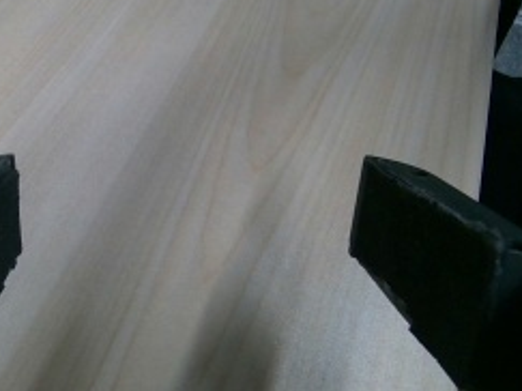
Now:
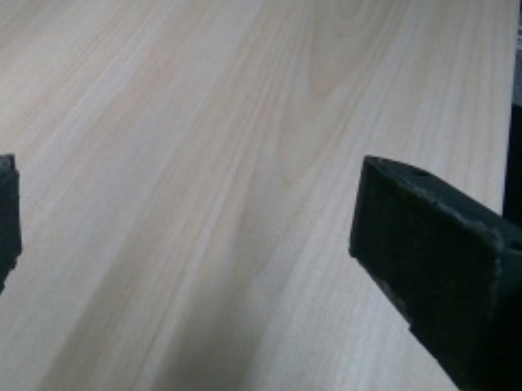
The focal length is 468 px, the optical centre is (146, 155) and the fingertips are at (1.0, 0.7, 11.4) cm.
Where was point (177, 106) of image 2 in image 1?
[144, 93]
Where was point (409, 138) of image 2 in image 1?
[384, 119]
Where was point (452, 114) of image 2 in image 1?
[428, 93]
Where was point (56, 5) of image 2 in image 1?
out of view
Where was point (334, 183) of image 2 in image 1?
[305, 167]
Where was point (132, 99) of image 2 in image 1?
[96, 87]
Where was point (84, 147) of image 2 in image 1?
[47, 138]
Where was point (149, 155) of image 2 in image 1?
[113, 144]
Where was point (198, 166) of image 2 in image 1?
[164, 153]
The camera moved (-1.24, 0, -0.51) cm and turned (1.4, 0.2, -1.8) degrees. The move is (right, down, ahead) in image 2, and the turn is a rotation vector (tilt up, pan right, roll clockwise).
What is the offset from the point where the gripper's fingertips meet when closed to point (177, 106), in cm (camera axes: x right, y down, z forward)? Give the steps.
Same point in image 1: (144, 93)
Lens distortion: small
With the camera's turn undone = (144, 93) rotated by (-1.4, -0.2, 1.8) degrees = (144, 105)
Parallax in x = 144 - 177 = -33 px
Pixels from centre = 144 - 146 = -2 px
Depth = (focal length * move right - pixels from centre * move ahead) / parallax = (468 * (-1.24) - (-2) * (-0.51)) / (-33) = (-580.32 - 1.02) / (-33) = -581.34 / (-33) = 17.6 cm
Right of the camera = (x - centre x) * depth / focal length = (177 - 146) * 17.6 / 468 = 1.2 cm
Down from the camera = (y - centre y) * depth / focal length = (106 - 155) * 17.6 / 468 = -1.8 cm
From the fingertips = (right, down, depth) - fingertips = (1.2, -1.8, 17.6) - (1.0, 0.7, 11.4) = (0.2, -2.5, 6.2) cm
If I closed now, would that point be between the fingertips? no
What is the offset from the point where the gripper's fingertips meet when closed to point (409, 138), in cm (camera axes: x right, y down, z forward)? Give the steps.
Same point in image 1: (384, 119)
Lens distortion: small
With the camera's turn undone = (384, 119) rotated by (-1.4, -0.2, 1.8) degrees = (382, 138)
Parallax in x = 382 - 409 = -27 px
Pixels from centre = 382 - 146 = 236 px
Depth = (focal length * move right - pixels from centre * move ahead) / parallax = (468 * (-1.24) - 236 * (-0.51)) / (-27) = (-580.32 - (-120.36)) / (-27) = -459.96 / (-27) = 17.0 cm
Right of the camera = (x - centre x) * depth / focal length = (409 - 146) * 17.0 / 468 = 9.6 cm
Down from the camera = (y - centre y) * depth / focal length = (138 - 155) * 17.0 / 468 = -0.6 cm
From the fingertips = (right, down, depth) - fingertips = (9.6, -0.6, 17.0) - (1.0, 0.7, 11.4) = (8.6, -1.3, 5.6) cm
If I closed now, would that point be between the fingertips? no
